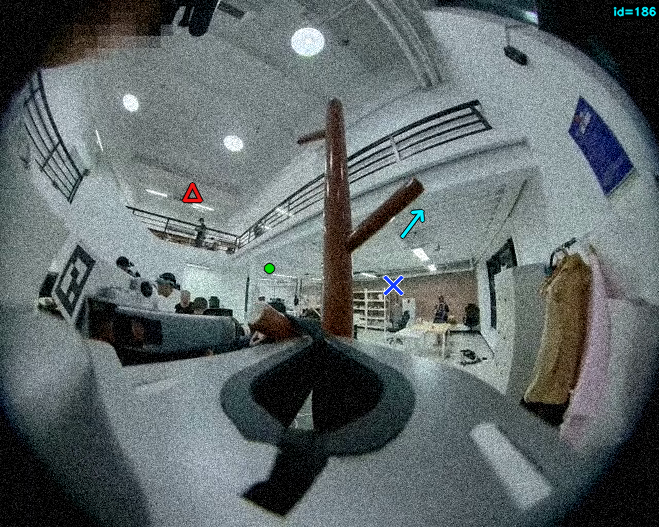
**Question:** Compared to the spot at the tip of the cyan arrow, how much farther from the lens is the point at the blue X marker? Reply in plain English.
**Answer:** It's 4.37 m deeper.

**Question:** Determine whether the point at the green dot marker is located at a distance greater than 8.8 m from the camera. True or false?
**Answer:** False

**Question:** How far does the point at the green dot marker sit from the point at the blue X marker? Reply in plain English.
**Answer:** Straight line: 5.35 m.

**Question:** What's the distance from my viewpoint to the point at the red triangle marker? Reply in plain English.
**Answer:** About 5.56 m from the camera.

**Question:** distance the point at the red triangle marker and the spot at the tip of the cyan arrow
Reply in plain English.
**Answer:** Around 8.96 m, point to point.

